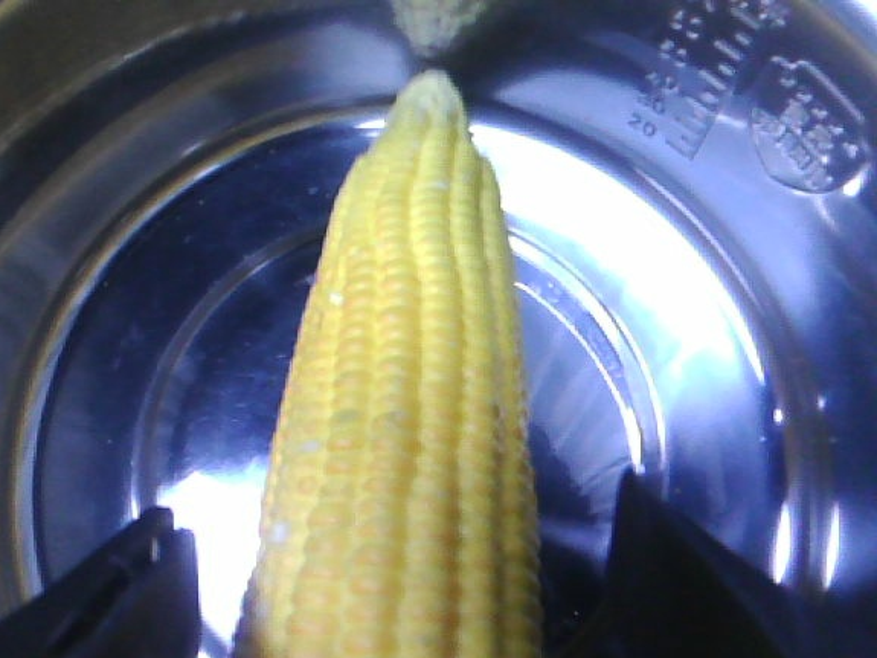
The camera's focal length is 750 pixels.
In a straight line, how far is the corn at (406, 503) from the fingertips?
2.0 cm
